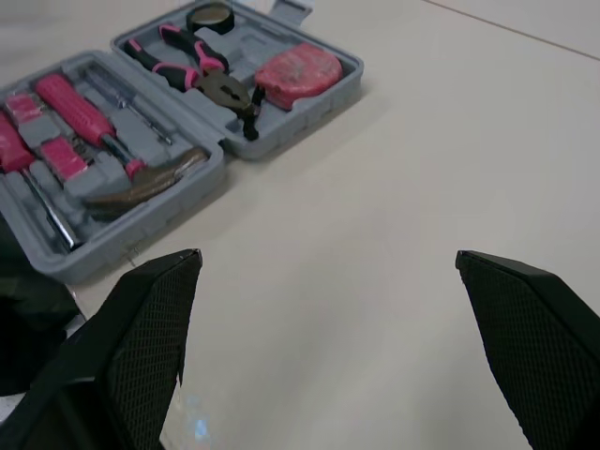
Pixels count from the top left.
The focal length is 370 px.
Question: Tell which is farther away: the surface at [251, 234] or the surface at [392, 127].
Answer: The surface at [392, 127].

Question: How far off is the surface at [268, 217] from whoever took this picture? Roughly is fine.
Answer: 0.22 meters.

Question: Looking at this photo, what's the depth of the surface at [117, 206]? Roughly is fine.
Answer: 0.22 meters.

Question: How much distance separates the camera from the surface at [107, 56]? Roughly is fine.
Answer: 0.31 meters.

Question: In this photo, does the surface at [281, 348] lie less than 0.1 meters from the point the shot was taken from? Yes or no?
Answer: No.

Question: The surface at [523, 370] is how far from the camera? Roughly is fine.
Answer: 0.07 meters.

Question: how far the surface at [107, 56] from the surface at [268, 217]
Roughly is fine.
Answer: 0.22 meters.

